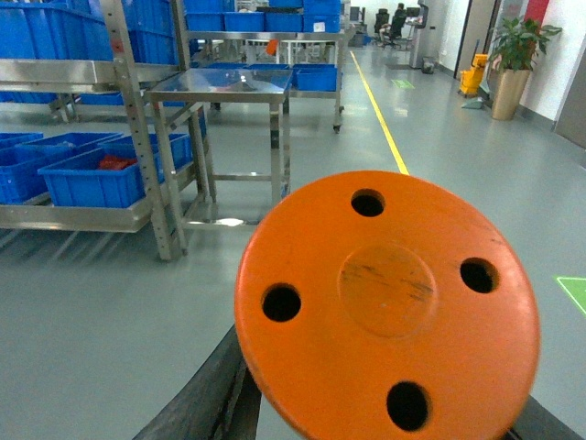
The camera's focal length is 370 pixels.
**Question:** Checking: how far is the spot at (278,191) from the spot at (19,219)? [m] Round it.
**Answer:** 1.1 meters.

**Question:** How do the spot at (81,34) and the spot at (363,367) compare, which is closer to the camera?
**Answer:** The spot at (363,367).

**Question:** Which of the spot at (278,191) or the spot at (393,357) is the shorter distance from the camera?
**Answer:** The spot at (393,357).

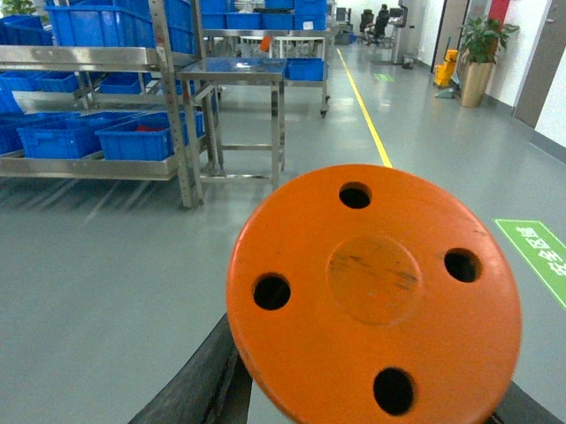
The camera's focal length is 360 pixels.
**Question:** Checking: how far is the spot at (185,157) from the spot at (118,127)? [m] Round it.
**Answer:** 0.4 meters.

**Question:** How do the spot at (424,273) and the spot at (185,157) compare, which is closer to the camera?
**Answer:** The spot at (424,273).

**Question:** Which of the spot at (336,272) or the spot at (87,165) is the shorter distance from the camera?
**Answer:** The spot at (336,272).

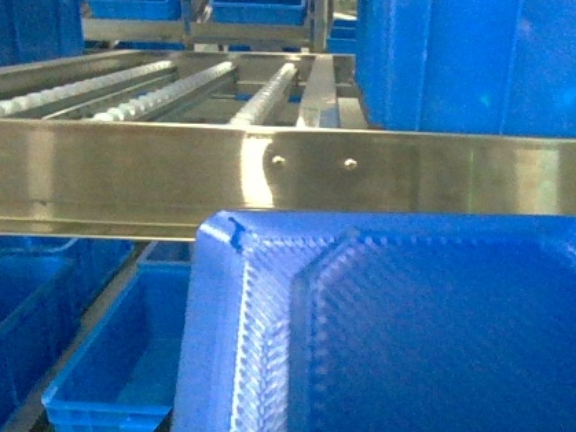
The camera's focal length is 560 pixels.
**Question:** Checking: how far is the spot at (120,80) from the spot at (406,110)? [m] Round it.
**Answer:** 0.7 meters.

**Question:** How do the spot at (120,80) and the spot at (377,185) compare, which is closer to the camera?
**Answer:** The spot at (377,185).

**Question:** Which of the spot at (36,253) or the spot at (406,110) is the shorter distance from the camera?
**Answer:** The spot at (406,110).

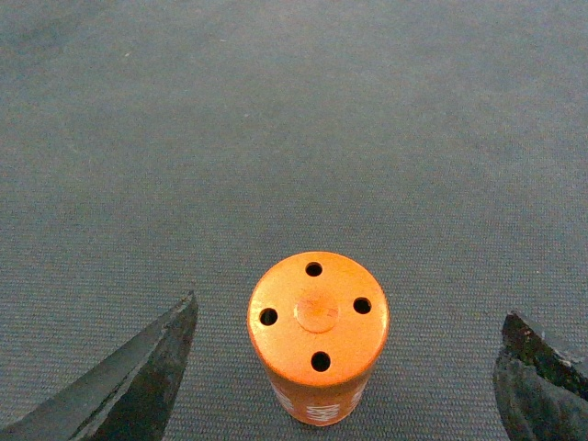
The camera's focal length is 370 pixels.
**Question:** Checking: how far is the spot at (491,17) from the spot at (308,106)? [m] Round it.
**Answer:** 0.3 meters.

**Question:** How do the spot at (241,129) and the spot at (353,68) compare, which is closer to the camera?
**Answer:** The spot at (241,129).

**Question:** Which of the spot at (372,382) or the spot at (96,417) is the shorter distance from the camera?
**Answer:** The spot at (96,417).

